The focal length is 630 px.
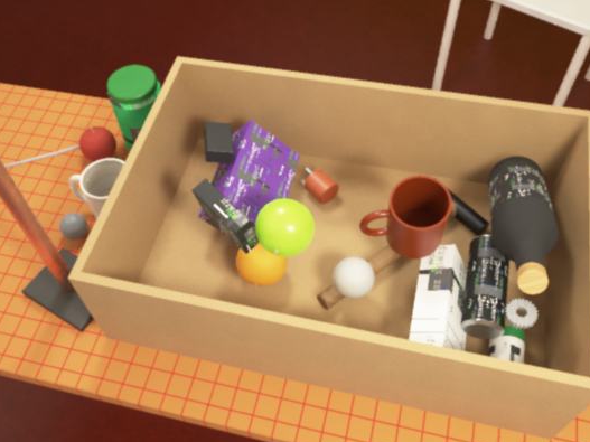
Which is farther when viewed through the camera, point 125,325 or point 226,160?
point 226,160

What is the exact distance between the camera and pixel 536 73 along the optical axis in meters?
2.238

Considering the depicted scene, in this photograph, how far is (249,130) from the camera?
3.092 feet

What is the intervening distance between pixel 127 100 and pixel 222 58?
1.437 m

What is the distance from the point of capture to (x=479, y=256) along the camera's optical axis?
2.763ft

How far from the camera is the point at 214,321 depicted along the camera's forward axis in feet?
2.406

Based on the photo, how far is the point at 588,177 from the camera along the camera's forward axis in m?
0.805

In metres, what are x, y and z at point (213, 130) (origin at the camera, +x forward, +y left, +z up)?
(0.926, 0.121, 0.134)

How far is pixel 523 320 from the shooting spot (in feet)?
2.589

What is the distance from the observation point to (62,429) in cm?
153.9

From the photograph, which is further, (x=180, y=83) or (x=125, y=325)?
(x=180, y=83)

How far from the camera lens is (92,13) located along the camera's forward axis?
2508 millimetres

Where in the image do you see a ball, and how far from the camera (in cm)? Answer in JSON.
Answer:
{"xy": [73, 226], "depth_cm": 93.8}

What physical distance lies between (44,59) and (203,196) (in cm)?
186.7

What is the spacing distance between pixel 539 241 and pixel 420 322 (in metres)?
0.169

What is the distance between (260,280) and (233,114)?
0.298 m

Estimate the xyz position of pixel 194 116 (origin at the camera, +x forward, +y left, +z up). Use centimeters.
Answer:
(104.1, 16.8, 17.3)

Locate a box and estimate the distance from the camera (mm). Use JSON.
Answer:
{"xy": [217, 142], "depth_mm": 908}

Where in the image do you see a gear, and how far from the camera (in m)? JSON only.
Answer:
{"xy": [525, 307], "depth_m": 0.798}
